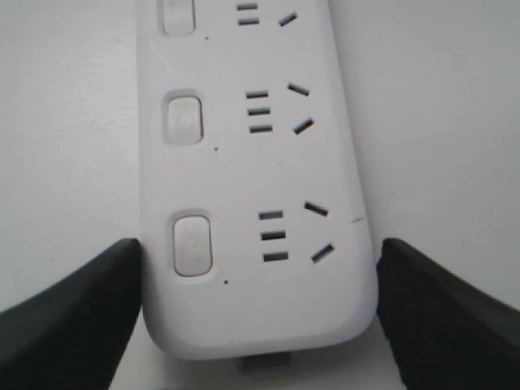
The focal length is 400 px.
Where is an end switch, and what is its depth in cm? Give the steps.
Location: (192, 243)
Endpoints: (192, 216), (192, 276)
Size in the image = 276 − 216 = 60 px
Actual size ≈ 1.7 cm
Distance = focal length × actual size ÷ size in the image = 400 × 1.7 ÷ 60 = 11.3 cm
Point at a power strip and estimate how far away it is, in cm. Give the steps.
Location: (260, 309)
Endpoints: (141, 181), (357, 172)
Size in the image = √((357 − 141)² + (181 − 172)²) = 216 px
Actual size ≈ 6.5 cm
Distance = focal length × actual size ÷ size in the image = 400 × 6.5 ÷ 216 = 12.0 cm
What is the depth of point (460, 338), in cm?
7.5
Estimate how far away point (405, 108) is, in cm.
16.3
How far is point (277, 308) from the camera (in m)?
0.110
